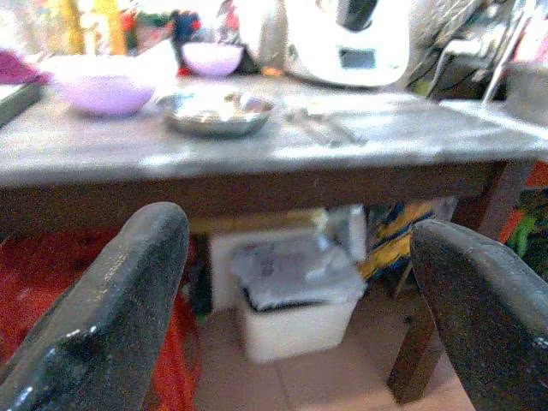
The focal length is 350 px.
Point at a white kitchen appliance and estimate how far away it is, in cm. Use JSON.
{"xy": [341, 42], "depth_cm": 81.0}
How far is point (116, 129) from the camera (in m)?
0.44
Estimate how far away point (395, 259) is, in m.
1.01
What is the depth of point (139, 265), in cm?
6.9
